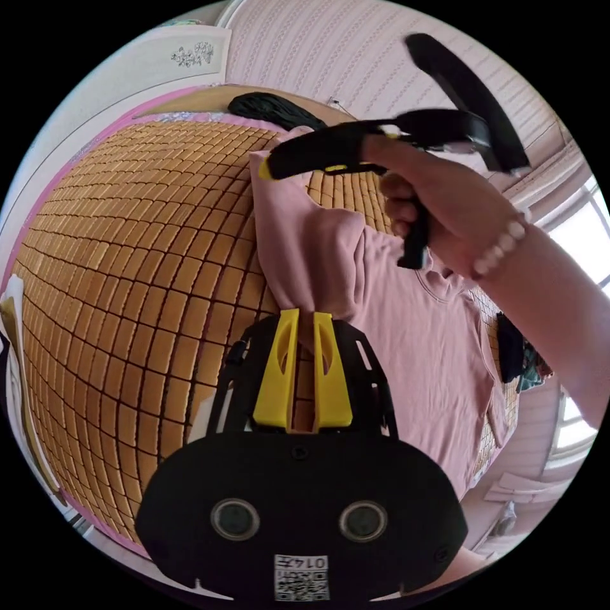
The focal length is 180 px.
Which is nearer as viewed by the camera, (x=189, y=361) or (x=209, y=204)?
(x=189, y=361)

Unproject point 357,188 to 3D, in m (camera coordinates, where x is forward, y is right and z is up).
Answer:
(0.384, 0.128, 0.291)

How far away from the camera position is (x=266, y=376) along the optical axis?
2.95 inches

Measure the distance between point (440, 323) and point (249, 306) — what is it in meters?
0.350

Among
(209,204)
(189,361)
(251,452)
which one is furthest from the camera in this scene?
(209,204)

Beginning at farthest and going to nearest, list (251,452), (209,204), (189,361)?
(209,204) → (189,361) → (251,452)

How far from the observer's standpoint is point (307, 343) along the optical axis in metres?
0.185

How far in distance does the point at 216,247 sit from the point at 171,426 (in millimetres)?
211

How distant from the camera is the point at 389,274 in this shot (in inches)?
10.63

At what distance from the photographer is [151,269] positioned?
168 mm

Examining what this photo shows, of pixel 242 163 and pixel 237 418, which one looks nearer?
pixel 237 418

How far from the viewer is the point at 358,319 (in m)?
0.218

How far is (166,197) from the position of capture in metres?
0.204

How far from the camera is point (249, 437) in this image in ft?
0.156

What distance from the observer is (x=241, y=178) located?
263mm

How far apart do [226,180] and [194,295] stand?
216 mm

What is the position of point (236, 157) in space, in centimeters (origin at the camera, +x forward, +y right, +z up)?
(28.3, -14.2, 30.4)

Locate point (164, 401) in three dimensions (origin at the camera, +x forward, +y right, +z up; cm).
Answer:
(13.2, -14.2, -9.5)

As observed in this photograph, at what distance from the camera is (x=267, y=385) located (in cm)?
7.1

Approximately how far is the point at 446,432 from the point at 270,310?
1.288 ft

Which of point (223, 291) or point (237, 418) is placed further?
point (223, 291)

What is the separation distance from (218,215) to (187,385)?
8.67 inches

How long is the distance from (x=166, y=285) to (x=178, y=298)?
2.4 centimetres
